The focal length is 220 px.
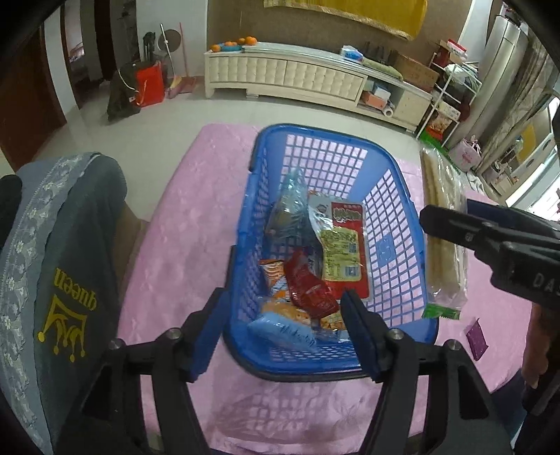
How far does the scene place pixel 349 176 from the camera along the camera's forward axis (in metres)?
0.297

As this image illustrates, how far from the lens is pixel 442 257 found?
0.344 feet

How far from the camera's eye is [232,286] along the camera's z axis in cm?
14.0

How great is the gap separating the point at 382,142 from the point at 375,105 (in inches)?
13.31

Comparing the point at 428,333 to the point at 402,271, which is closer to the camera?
the point at 428,333

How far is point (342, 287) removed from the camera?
24.9cm

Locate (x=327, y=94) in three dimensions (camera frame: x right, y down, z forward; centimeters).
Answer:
(31.9, -101.9, 129.0)

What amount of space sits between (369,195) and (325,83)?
4.514 ft

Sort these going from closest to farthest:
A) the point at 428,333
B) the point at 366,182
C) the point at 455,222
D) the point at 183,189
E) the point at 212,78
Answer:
the point at 455,222 < the point at 428,333 < the point at 366,182 < the point at 183,189 < the point at 212,78

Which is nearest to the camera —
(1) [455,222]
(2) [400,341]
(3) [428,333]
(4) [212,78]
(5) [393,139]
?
(2) [400,341]

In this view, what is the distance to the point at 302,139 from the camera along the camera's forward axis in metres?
0.254

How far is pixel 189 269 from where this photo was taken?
0.265 metres

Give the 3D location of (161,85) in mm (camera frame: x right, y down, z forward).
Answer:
(-959, -1173, 1177)

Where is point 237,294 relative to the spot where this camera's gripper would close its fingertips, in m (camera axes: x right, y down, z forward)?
(-0.031, 0.006, 0.009)

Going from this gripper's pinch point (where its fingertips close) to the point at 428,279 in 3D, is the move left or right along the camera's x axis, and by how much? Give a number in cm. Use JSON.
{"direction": "right", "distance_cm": 9.3}

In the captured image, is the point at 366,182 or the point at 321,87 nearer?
the point at 366,182

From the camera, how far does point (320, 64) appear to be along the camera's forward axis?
42.64 inches

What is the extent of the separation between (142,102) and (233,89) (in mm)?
749

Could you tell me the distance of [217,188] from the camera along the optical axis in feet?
1.110

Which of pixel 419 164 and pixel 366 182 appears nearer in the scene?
pixel 366 182

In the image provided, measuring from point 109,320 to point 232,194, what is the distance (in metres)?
0.488

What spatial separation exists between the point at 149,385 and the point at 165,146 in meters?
1.192

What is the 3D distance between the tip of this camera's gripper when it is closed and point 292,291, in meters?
0.120

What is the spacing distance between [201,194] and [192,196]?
0.048 feet

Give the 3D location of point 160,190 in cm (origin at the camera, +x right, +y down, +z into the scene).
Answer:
(-57.0, -20.3, 85.7)

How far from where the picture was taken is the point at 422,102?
46.46 inches

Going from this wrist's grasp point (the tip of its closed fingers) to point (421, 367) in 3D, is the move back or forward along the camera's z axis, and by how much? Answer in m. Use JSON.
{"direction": "back", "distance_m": 0.073}
